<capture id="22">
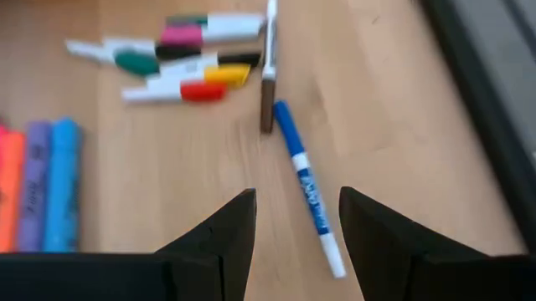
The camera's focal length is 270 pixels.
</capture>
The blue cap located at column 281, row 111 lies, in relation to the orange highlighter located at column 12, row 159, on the right side of it in the image.
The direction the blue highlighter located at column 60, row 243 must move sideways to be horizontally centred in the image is right.
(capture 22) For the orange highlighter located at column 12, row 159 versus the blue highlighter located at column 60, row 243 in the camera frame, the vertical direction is up.
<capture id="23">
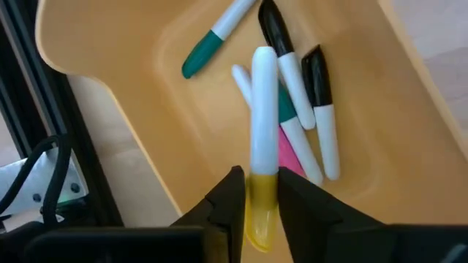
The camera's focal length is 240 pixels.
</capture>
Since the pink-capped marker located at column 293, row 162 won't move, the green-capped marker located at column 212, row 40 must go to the right in the image to meet it.
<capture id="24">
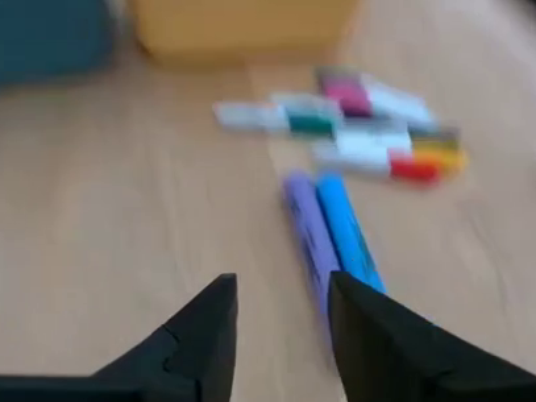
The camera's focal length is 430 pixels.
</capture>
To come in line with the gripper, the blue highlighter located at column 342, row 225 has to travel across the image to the left.
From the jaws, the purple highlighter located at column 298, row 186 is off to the right as seen in the photo.
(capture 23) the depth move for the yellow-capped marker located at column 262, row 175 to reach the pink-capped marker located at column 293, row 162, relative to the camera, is farther
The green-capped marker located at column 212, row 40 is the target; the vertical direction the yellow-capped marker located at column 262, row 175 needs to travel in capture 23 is up.
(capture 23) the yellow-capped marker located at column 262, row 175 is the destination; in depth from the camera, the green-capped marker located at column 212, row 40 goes closer
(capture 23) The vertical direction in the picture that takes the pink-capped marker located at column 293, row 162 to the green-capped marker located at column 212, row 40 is up.
